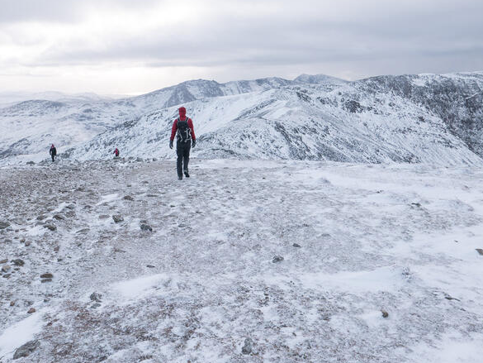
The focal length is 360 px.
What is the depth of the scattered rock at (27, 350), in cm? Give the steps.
Edge pixels: (13, 357), (39, 342)
Real size ≈ 38.2 cm
Size in the image = √((39 - 13)² + (357 - 342)²) = 30 px
Distance from the camera = focal length × real size / size in the image = 360 × 38.2 / 30 = 458.4 cm
